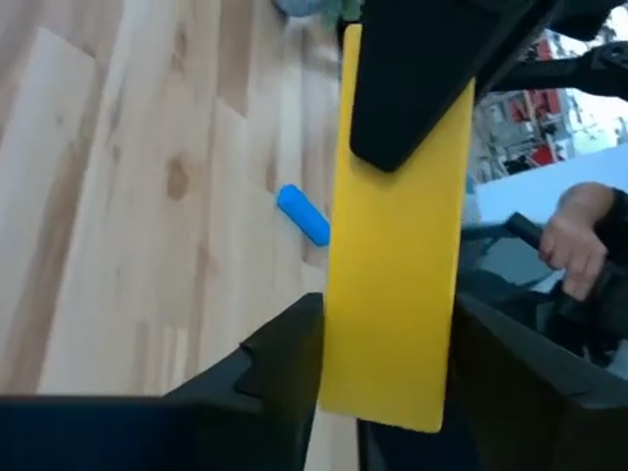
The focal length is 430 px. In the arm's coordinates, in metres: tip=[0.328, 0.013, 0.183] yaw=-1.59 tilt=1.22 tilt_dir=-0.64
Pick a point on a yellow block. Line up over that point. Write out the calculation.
Yellow block: at (394, 238)
Spot straight below the gripper: (20, 391)
Gap right in the picture ≈ -0.016 m (as if seen from straight overhead; perspective puts the point's pixel right of the landing spot)
Gap up in the picture ≈ 0.012 m
Picture right, in the arm's axes = (cos(yaw), sin(yaw)) = (cos(-1.59), sin(-1.59)) = (-0.019, -1.000)
Picture up, in the arm's axes = (-sin(yaw), cos(yaw)) = (1.000, -0.019)
Move = gap right × picture right + gap up × picture up = -0.016 × (-0.019, -1.000) + 0.012 × (1.000, -0.019) = (0.012, 0.016) m
Target = tip + move = (0.328, 0.013) + (0.012, 0.016) = (0.340, 0.029) m
Length of the move = √(0.012² + 0.016²) = 0.02000 m
Lined up to begin with (within 0.02 m)? 0.02000 ≥ 0.02, so no
